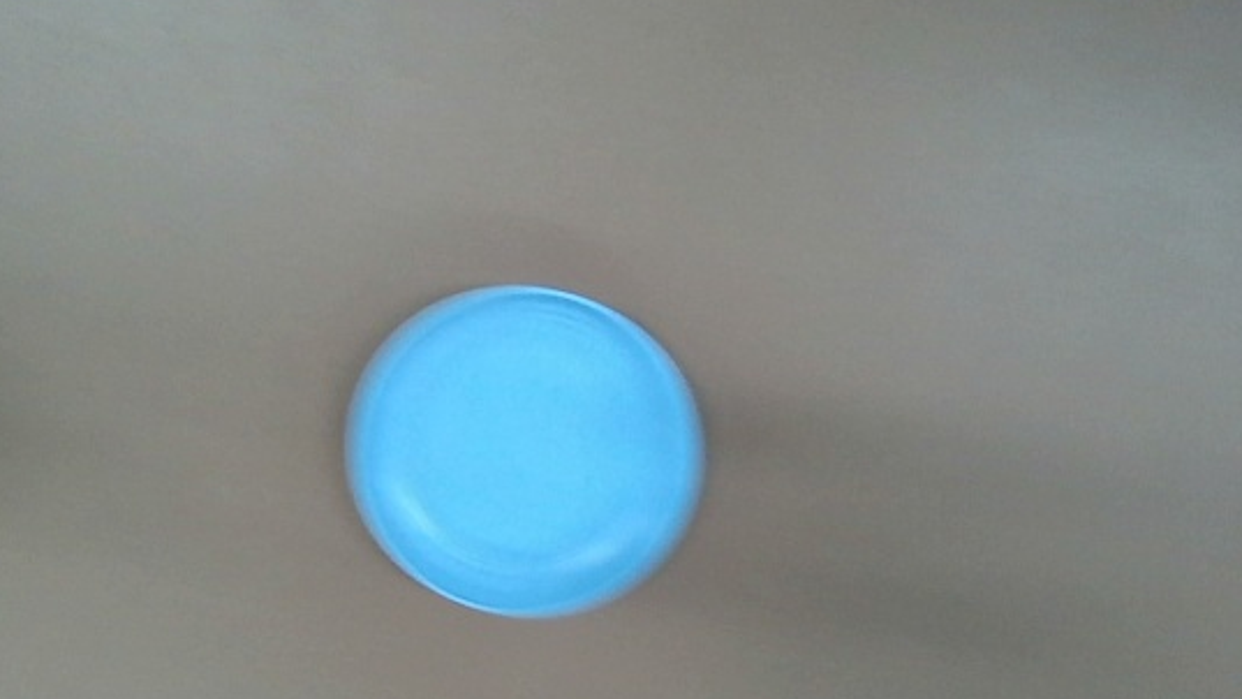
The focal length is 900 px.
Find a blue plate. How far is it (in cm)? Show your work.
Location: (526, 445)
Edges: (348, 451), (701, 451)
Apparent span = 701 - 348 = 353 px
True span ~ 20.8 cm
Distance = focal length * true span / apparent span = 900 * 20.8 / 353 = 53.0 cm
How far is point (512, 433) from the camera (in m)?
0.54
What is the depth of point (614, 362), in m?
0.52
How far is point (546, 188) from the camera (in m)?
0.50
